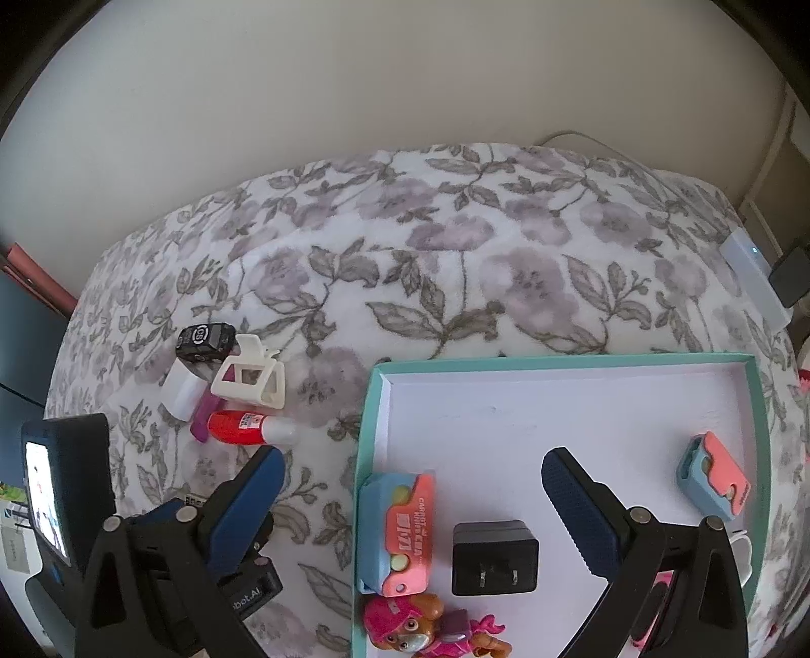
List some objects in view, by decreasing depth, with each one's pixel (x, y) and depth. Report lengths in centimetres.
purple plastic object: [209, 403], 21.5 cm
cream plastic hair clip: [269, 391], 19.9 cm
red bottle: [231, 426], 19.0 cm
white box with green rim: [485, 428], 17.9 cm
blue and pink toy: [394, 525], 14.1 cm
small black box: [498, 558], 10.7 cm

